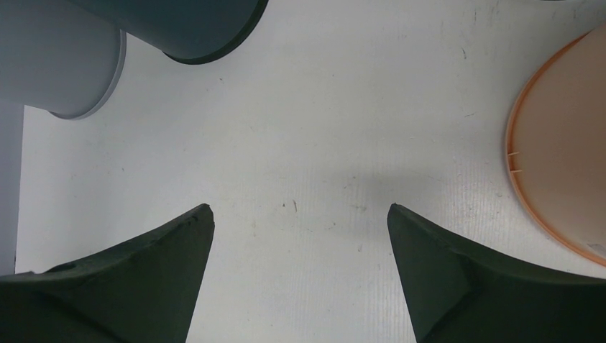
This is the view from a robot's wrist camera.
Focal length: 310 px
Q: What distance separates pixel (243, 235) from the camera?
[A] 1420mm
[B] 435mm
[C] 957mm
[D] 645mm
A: [B]
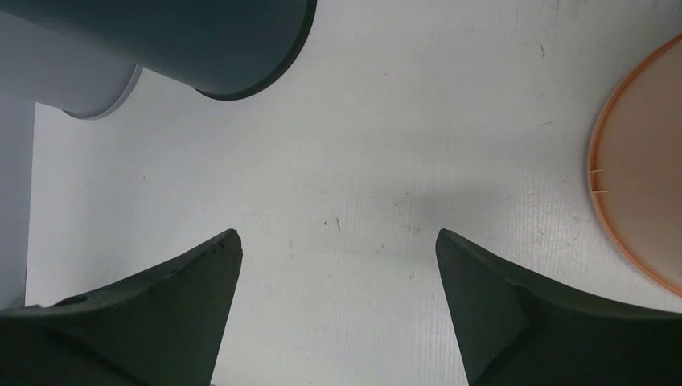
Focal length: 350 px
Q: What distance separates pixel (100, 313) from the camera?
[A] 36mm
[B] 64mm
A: [B]
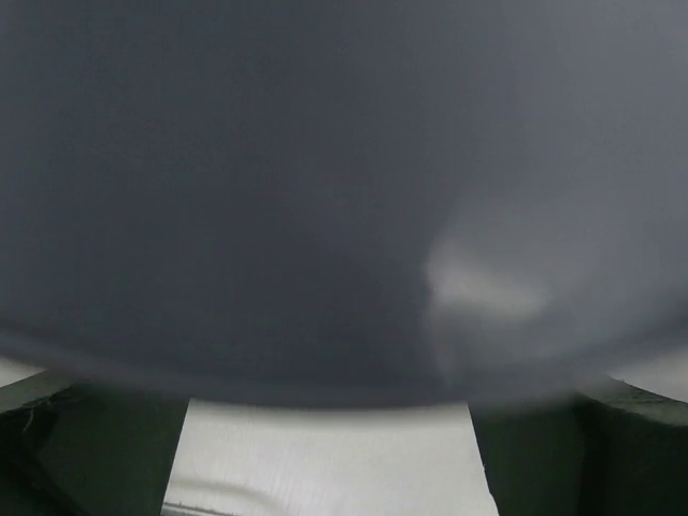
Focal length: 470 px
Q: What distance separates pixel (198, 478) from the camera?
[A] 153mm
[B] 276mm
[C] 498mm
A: [B]
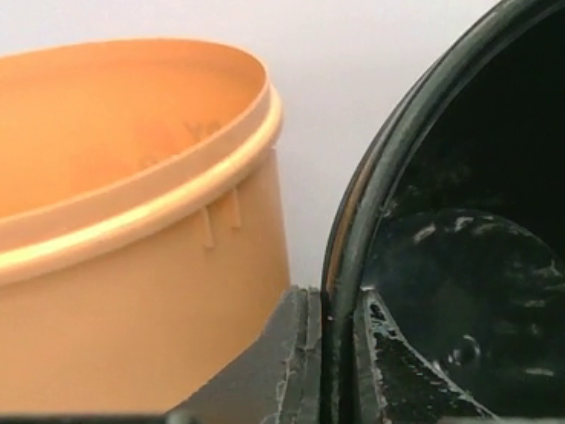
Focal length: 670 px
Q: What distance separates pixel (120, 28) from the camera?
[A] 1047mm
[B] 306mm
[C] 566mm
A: [C]
